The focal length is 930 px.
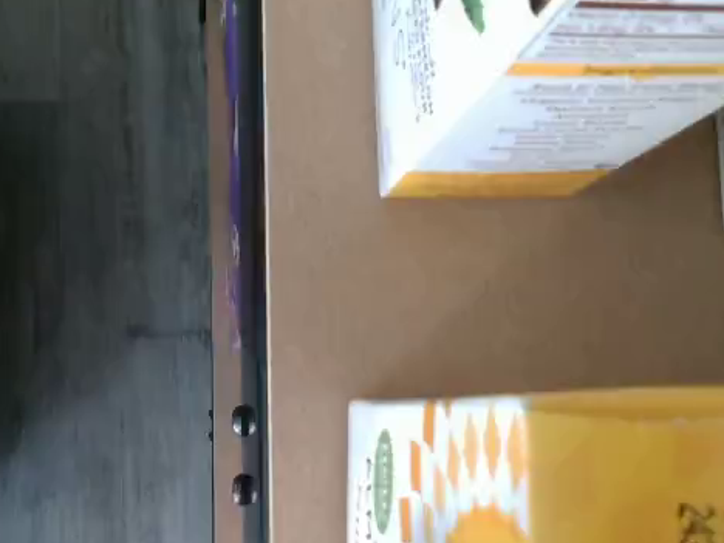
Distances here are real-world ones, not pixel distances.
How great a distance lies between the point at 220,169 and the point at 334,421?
69.5 centimetres

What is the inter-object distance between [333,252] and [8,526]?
0.764 m

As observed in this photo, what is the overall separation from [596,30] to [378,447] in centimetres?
8.9

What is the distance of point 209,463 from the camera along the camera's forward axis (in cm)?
92.2

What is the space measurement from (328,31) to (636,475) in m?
0.173

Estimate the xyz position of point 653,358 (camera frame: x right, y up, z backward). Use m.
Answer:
(0.076, -0.023, -0.247)

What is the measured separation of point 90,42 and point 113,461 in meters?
0.429

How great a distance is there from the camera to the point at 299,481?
228mm

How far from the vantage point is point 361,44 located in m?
0.248

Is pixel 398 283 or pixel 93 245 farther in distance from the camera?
pixel 93 245

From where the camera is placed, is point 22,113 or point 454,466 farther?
point 22,113

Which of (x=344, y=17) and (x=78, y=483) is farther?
(x=78, y=483)

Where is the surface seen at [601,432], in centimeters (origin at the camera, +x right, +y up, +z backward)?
(2.6, -1.7, -10.1)

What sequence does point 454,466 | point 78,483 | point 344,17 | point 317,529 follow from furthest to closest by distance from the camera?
point 78,483
point 344,17
point 317,529
point 454,466

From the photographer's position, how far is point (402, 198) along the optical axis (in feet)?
0.797

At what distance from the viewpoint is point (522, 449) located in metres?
0.103

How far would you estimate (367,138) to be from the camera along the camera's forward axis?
244mm

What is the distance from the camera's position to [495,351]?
241 mm

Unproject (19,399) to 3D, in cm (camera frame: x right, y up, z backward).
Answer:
(-33.4, -12.5, -90.0)

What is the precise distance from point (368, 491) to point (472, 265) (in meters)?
0.074

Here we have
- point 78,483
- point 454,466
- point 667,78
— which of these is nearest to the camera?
point 454,466

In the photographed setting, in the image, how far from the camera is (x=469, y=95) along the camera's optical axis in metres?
0.165

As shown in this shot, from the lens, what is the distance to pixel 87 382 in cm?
91.4
